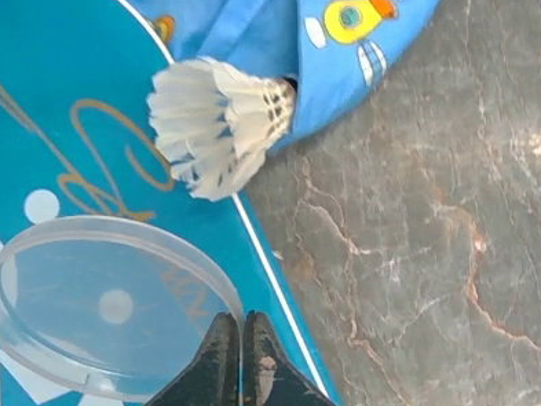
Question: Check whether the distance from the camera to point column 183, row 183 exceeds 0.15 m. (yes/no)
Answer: Yes

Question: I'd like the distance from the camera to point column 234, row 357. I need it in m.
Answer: 0.110 m

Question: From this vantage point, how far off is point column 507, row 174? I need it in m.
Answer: 0.320 m

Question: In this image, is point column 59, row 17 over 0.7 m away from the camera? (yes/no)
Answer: No

